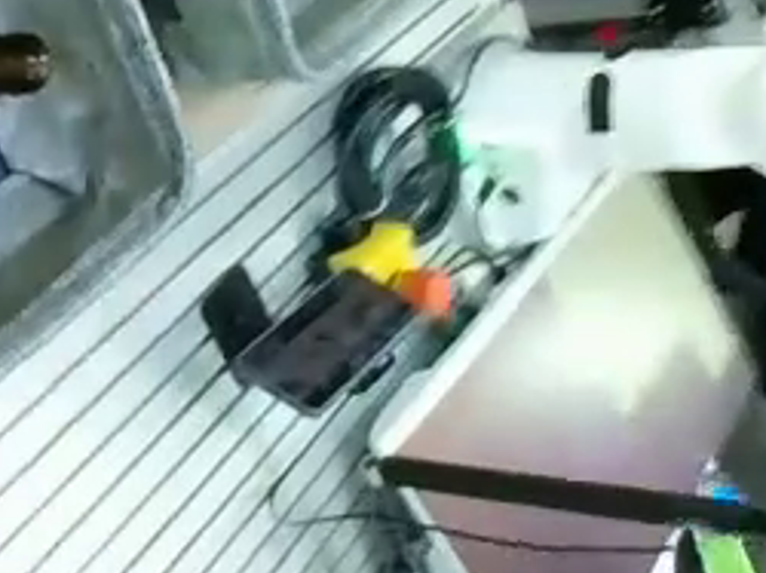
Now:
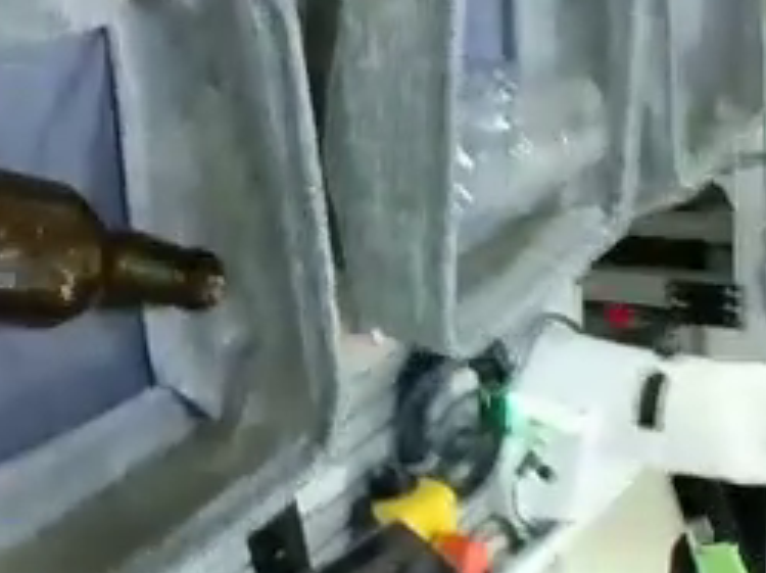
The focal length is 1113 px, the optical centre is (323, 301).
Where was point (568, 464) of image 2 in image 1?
[530, 182]
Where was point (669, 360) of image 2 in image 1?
[616, 59]
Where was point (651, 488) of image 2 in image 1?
[633, 194]
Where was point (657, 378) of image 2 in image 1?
[600, 79]
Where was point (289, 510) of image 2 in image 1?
[234, 273]
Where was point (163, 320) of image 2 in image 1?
out of view
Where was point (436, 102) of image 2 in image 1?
out of view
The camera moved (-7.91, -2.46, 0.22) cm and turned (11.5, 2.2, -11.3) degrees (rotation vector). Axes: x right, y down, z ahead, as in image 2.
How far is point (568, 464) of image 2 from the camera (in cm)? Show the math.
Same point in image 1: (530, 182)
Lens distortion: small
With the camera's turn undone = (530, 182) rotated by (-11.5, -2.2, 11.3) degrees = (484, 443)
Shift in x = 484 − 568 = -84 px
Pixels from centre = 484 − 323 = 161 px
Depth = (focal length × move right − pixels from centre × move ahead) ÷ shift = (1113 × (-7.91) − 161 × 0.22) ÷ (-84) = (-8803.83 − 35.42) ÷ (-84) = -8839.25 ÷ (-84) = 105.2 cm
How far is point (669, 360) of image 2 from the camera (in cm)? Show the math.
Same point in image 1: (616, 59)
Lens distortion: too large to triangulate
Depth ≈ 102.4 cm
